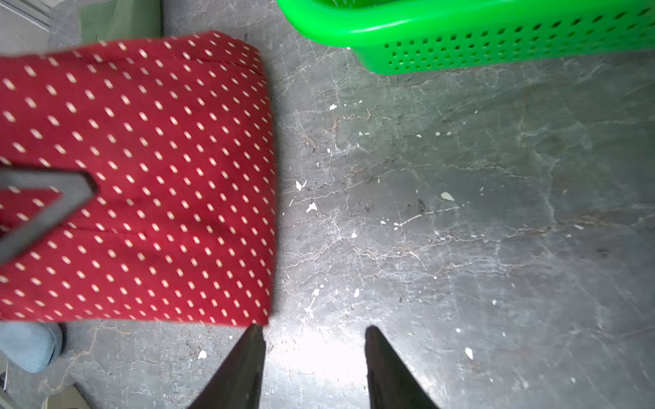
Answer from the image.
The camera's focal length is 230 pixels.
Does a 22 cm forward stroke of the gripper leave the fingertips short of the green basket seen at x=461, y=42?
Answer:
no
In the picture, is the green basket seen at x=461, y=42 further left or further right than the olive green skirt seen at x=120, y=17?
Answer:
right
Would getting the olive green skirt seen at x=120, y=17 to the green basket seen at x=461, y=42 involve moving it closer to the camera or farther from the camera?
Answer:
closer
